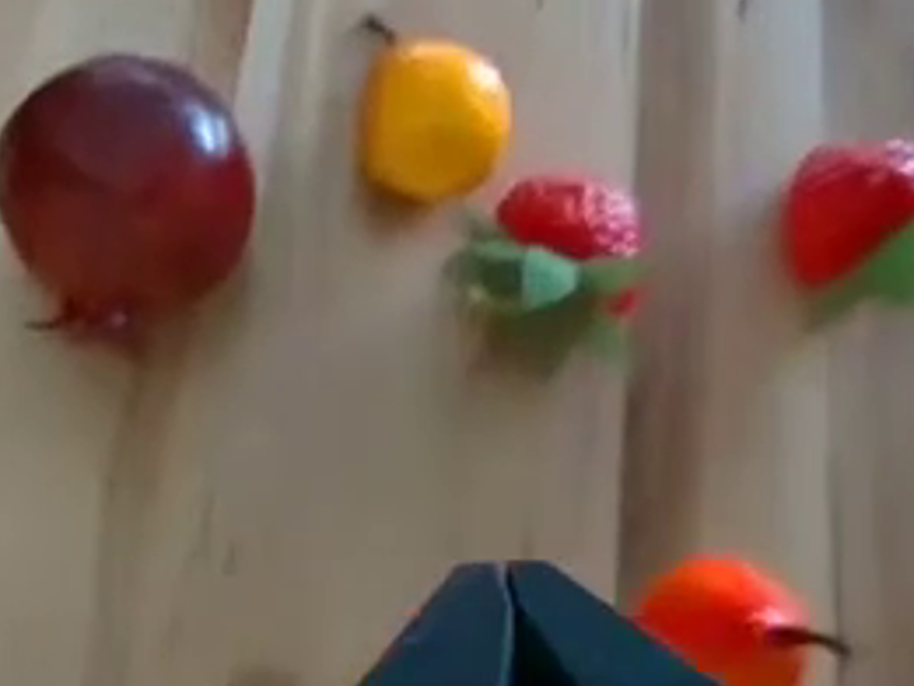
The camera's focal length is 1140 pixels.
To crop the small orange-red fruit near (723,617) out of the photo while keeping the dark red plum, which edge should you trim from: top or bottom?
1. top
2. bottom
2
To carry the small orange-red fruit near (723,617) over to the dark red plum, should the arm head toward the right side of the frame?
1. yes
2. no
2
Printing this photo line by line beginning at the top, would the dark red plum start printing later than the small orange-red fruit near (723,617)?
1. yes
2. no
2
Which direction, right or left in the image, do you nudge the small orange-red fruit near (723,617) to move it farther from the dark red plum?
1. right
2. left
1
